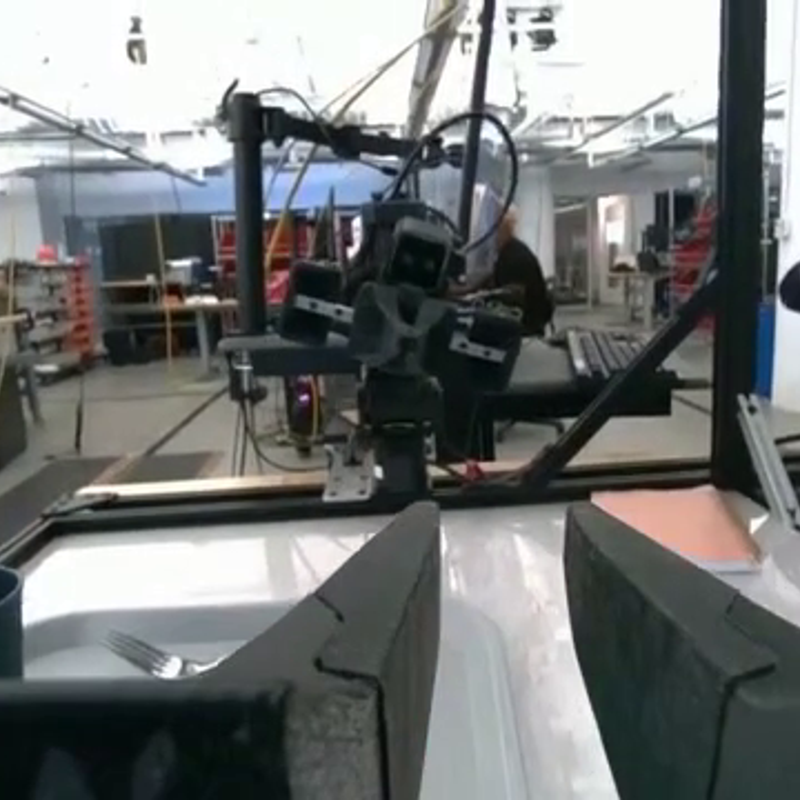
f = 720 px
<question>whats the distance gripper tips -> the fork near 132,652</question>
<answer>The fingertips are 40.3 cm from the fork near 132,652.</answer>
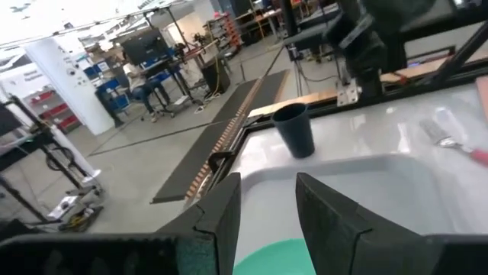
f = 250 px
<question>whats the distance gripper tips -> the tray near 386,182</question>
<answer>The fingertips are 38.1 cm from the tray near 386,182.</answer>
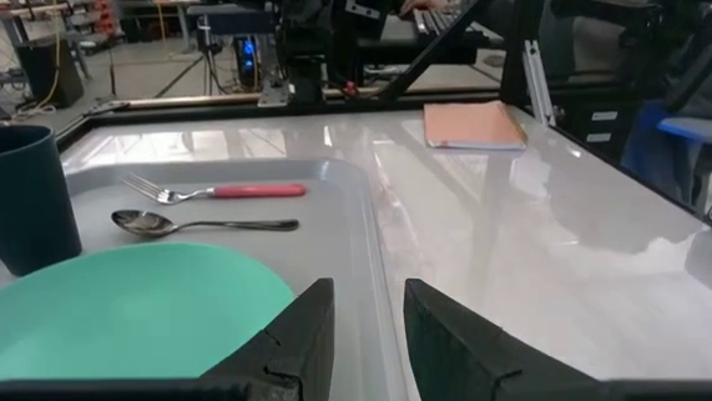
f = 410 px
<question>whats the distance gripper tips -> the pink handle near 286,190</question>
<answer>The fingertips are 33.2 cm from the pink handle near 286,190.</answer>
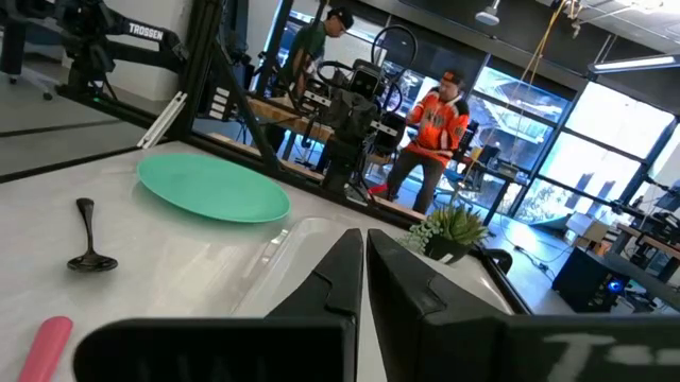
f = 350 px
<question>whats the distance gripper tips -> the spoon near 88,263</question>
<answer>The fingertips are 32.4 cm from the spoon near 88,263.</answer>
